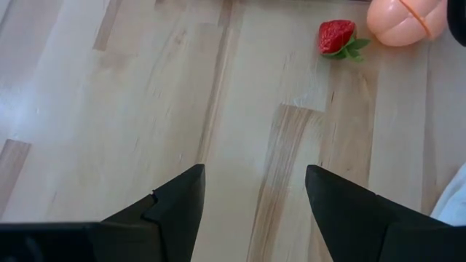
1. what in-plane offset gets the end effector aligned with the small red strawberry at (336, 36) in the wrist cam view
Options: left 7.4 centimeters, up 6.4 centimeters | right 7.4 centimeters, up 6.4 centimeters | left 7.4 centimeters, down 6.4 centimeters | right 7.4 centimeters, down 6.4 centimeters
right 7.4 centimeters, up 6.4 centimeters
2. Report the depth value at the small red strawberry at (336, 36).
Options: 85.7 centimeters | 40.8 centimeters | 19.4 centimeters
19.4 centimeters
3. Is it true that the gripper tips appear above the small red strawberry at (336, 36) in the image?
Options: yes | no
no
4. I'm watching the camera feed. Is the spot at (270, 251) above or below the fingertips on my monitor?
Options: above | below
below
